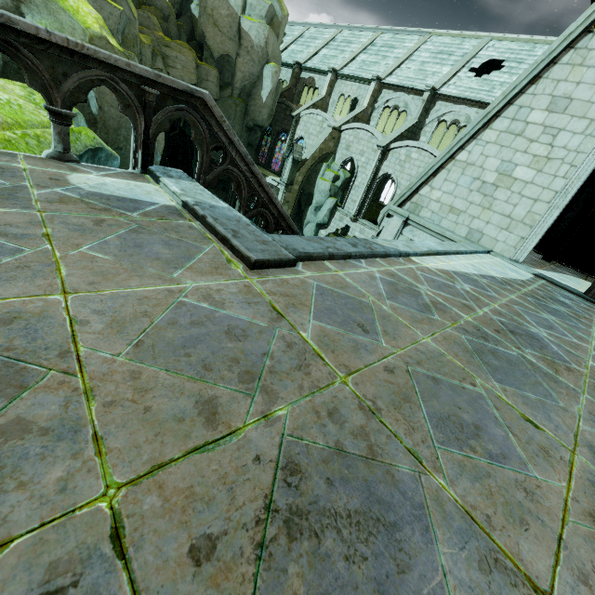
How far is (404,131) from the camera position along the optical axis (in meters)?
25.3

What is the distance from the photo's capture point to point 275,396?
1578 mm

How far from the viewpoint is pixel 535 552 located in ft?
4.31

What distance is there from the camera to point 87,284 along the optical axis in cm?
185

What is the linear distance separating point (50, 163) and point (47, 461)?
3.70 meters

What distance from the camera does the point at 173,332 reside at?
173 centimetres

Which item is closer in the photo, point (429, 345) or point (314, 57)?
point (429, 345)

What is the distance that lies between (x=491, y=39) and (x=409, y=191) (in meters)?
27.3

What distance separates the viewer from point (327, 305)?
265 cm

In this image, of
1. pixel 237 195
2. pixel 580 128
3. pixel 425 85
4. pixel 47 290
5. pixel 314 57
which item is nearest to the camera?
pixel 47 290

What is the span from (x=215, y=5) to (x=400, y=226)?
102 ft

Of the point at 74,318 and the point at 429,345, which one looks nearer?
the point at 74,318

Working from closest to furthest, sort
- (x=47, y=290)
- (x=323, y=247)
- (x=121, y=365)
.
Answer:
(x=121, y=365), (x=47, y=290), (x=323, y=247)

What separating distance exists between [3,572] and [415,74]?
35.8 m

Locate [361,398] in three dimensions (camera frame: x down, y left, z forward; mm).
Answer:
(604, -381, 1780)

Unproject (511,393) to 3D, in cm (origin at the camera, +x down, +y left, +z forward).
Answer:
(78, -173, 240)

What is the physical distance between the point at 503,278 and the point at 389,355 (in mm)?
5528

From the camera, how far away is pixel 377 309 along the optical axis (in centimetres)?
293

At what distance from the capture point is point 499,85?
23.2m

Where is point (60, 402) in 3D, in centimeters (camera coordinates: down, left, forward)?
(42, 95, 119)

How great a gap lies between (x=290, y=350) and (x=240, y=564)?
1.12 m

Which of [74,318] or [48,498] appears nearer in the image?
[48,498]

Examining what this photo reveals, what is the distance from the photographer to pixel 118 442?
113cm
